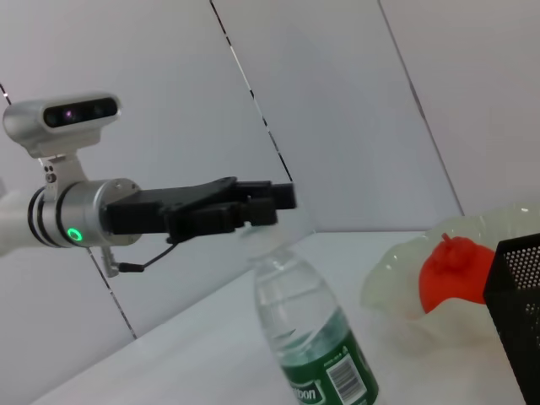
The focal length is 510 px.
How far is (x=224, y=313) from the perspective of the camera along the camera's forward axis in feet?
2.688

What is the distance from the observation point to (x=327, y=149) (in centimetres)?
87.7

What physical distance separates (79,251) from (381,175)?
1.691 feet

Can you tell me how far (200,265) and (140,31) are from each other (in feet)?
1.422

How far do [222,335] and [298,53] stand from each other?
0.456 meters

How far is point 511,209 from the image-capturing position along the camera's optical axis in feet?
1.803

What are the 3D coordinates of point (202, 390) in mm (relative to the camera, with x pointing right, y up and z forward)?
(-85, -214, 591)

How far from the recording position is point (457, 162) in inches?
25.79

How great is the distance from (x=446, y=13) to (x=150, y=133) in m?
0.544

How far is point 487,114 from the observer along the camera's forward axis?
1.931 ft

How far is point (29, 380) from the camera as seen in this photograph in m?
0.829

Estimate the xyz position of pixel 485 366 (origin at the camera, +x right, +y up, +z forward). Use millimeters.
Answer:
(166, -129, 408)

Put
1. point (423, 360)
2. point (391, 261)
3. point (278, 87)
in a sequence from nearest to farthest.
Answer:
point (423, 360), point (391, 261), point (278, 87)

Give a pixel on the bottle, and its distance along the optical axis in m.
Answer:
[315, 338], 0.356 m

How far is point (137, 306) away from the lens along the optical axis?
35.59 inches

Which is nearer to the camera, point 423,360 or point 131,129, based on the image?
point 423,360

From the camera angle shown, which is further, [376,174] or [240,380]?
[376,174]

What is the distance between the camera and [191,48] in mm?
951
